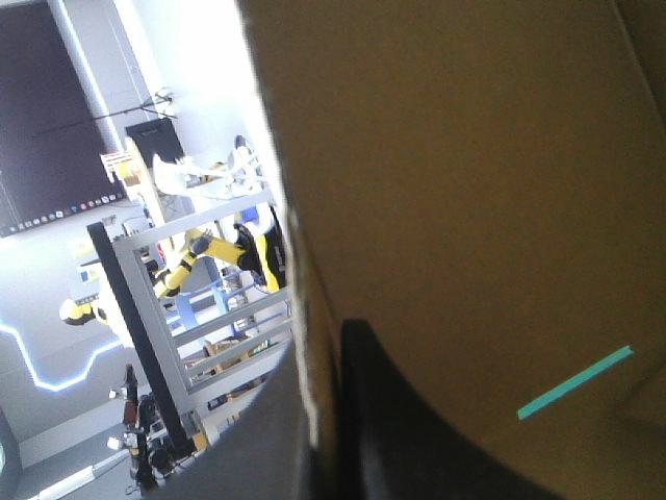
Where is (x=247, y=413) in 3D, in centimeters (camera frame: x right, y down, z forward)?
(-1.3, 2.9, 8.0)

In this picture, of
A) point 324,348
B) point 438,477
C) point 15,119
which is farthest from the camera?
point 15,119

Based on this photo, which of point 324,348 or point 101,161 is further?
point 101,161

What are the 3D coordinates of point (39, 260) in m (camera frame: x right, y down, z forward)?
(-2.768, 0.351, 4.967)

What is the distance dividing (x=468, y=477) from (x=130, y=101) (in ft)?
18.32

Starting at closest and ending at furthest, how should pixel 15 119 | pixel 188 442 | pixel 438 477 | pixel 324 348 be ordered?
pixel 438 477, pixel 324 348, pixel 188 442, pixel 15 119

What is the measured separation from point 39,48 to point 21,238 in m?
1.81

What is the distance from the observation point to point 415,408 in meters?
0.08

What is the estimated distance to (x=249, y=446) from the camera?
70 mm

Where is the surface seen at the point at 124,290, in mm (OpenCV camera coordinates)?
(-778, 251, 1971)

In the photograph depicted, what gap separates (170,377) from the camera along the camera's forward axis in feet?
6.80

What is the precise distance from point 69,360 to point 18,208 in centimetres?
154.0

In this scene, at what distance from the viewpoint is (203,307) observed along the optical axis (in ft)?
15.61

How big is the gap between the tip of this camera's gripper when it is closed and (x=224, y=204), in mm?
1875

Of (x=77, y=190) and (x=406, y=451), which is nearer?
(x=406, y=451)

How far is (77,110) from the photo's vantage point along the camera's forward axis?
5067 mm

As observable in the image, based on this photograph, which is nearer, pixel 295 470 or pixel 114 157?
pixel 295 470

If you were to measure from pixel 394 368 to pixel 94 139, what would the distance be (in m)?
5.61

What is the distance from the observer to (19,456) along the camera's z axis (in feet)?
16.25

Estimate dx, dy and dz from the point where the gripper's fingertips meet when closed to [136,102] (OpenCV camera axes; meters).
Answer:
(-1.911, -1.243, 5.033)

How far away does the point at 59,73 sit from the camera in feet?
16.46

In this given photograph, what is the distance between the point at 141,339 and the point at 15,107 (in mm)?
3948

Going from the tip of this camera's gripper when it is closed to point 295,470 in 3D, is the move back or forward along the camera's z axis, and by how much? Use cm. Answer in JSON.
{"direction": "back", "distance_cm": 5.6}

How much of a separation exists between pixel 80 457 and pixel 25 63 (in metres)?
3.79

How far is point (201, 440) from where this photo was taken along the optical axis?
7.244 feet

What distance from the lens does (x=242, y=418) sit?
0.08 meters

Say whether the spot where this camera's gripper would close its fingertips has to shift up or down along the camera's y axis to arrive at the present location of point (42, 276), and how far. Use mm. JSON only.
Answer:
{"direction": "down", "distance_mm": 470}
